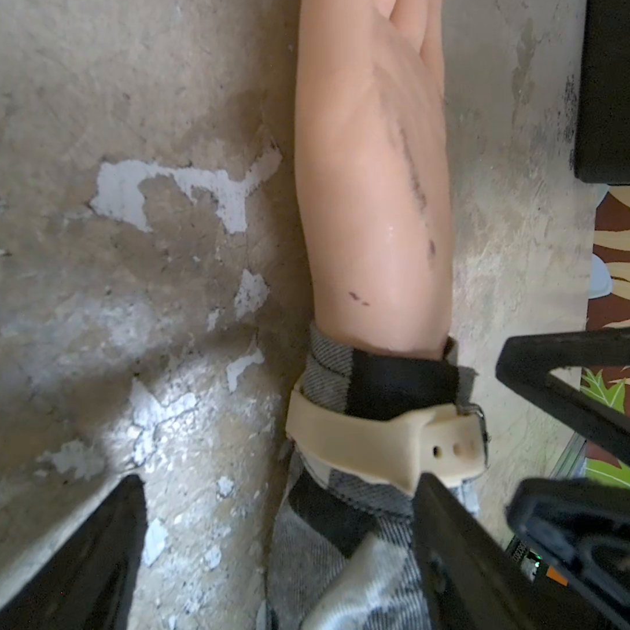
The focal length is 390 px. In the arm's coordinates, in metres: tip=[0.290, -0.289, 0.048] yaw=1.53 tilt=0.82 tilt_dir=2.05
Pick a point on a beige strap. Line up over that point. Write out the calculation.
Beige strap: at (429, 440)
Where the gripper would land: (205, 440)
Gap right in the picture: about 0.035 m
Gap up in the picture: about 0.008 m
Picture right, in the arm's axes = (cos(yaw), sin(yaw)) = (cos(1.53), sin(1.53)) = (0.041, 0.999)
Picture up, in the arm's axes = (-sin(yaw), cos(yaw)) = (-0.999, 0.041)
Move = gap right * picture right + gap up * picture up = 0.035 * (0.041, 0.999) + 0.008 * (-0.999, 0.041) = (-0.007, 0.035) m
Target = tip + move = (0.290, -0.289) + (-0.007, 0.035) = (0.283, -0.254) m
Distance to move = sqrt((-0.007)^2 + 0.035^2) = 0.036 m
Lined up already (within 0.02 m)? 0.036 >= 0.02, so no
